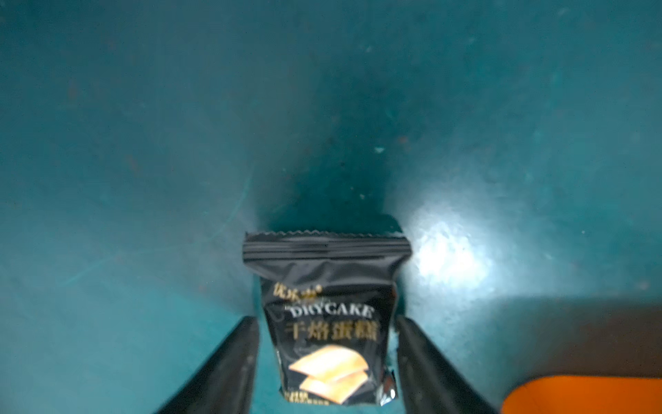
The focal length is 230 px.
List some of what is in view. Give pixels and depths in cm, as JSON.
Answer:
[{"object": "black packet", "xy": [328, 279], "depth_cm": 7.2}]

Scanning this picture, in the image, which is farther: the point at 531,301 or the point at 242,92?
the point at 531,301

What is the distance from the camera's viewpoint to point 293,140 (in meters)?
0.070

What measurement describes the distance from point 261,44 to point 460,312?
10.9 centimetres

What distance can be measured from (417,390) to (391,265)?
1.66 inches

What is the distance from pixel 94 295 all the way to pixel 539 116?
0.174 metres

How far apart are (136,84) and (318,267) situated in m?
0.073

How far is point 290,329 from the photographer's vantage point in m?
0.080

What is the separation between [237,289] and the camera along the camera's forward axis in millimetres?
93

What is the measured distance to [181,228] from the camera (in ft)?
0.277

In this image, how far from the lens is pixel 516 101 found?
6.1 cm

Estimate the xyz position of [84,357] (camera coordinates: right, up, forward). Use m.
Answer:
(-0.127, -0.077, 0.121)

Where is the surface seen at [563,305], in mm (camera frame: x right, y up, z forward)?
(87, -36, 86)

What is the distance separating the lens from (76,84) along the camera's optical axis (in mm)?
68

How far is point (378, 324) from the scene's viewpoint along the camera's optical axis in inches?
3.11

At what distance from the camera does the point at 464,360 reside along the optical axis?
0.102m

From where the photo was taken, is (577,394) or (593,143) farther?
(577,394)
